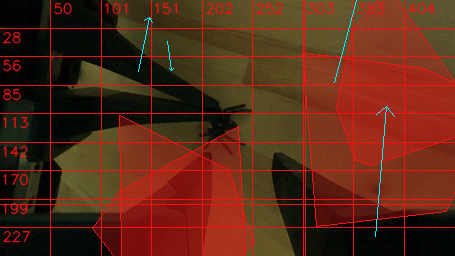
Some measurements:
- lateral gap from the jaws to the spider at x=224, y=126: Left by 1 cm.
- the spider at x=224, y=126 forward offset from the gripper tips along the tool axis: 2 cm.
